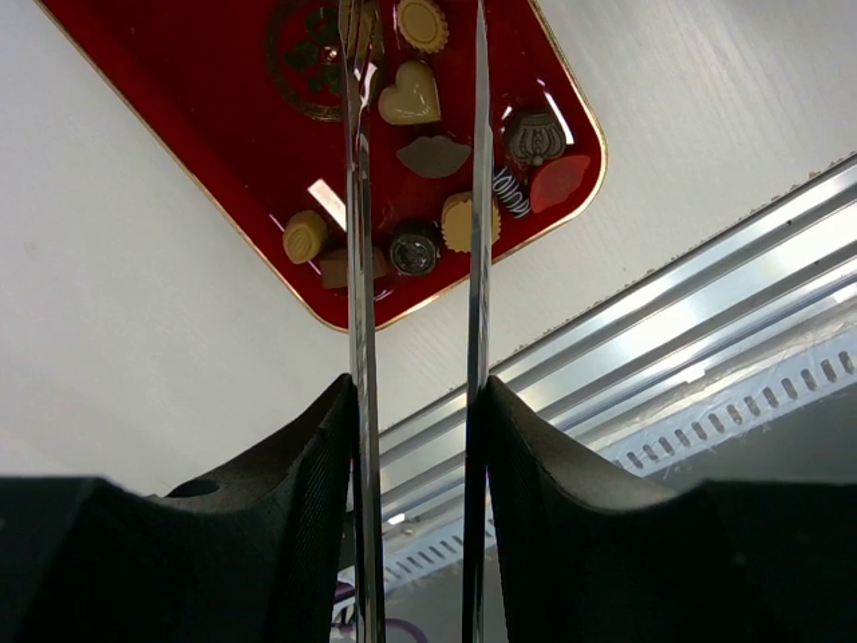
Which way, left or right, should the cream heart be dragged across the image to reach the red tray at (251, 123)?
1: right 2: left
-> 2: left
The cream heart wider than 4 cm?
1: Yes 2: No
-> 2: No
